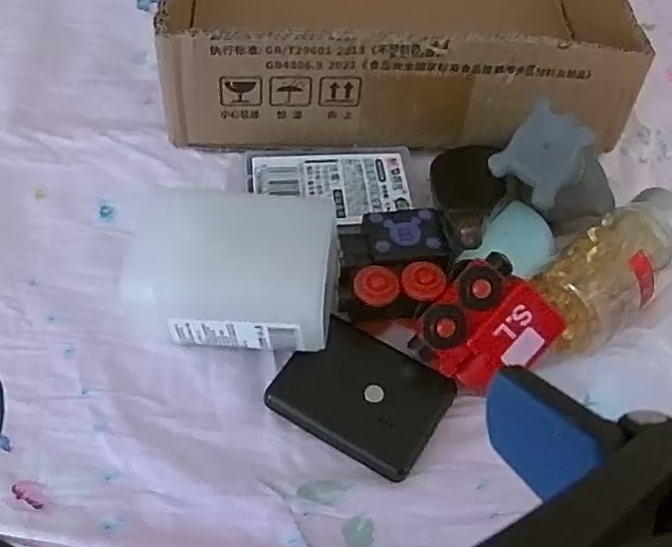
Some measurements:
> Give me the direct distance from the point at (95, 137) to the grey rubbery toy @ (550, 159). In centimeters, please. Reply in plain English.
Straight line: 23.4cm.
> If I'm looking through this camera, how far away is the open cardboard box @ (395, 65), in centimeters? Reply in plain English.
Somewhere near 34.0cm.
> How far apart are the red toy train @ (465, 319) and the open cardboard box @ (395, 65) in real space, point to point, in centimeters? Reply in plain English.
About 12.6cm, straight-line.
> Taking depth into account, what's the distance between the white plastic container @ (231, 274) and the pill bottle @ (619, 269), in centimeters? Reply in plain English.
16.7cm
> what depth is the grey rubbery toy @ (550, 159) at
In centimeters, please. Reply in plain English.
The grey rubbery toy @ (550, 159) sits about 32.6cm away.
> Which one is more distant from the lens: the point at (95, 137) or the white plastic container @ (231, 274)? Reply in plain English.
The point at (95, 137), it's more distant.
